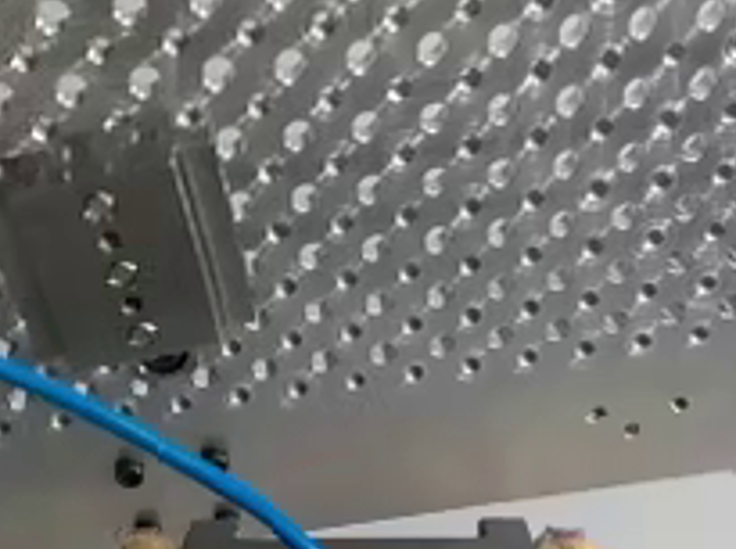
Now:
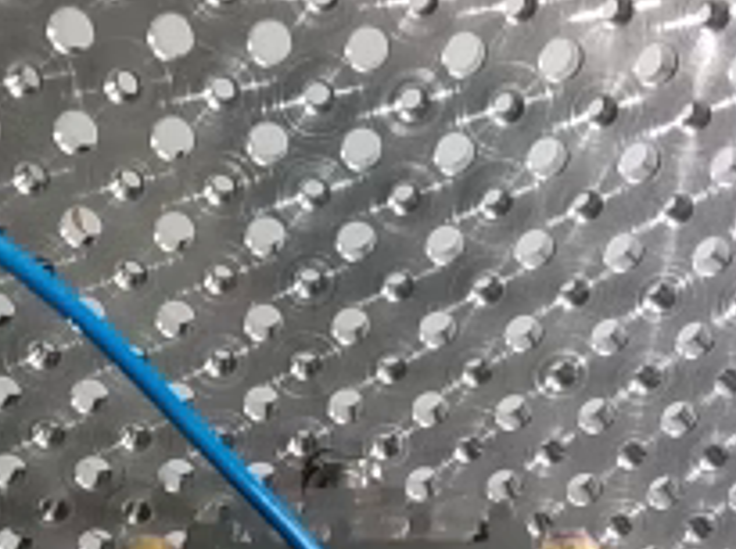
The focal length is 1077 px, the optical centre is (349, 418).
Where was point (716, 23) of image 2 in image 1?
out of view
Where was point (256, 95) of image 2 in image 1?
out of view
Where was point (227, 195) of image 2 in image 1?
out of view
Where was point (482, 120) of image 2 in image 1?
out of view
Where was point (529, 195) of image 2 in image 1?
out of view
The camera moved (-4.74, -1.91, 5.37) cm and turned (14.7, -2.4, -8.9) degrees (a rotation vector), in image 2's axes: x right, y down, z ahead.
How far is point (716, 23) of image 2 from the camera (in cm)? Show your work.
Match in image 1: out of view, so can't triangulate
Estimated depth ≈ 23.2 cm
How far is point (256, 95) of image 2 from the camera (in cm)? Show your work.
Match in image 1: out of view, so can't triangulate
Estimated depth ≈ 23.6 cm
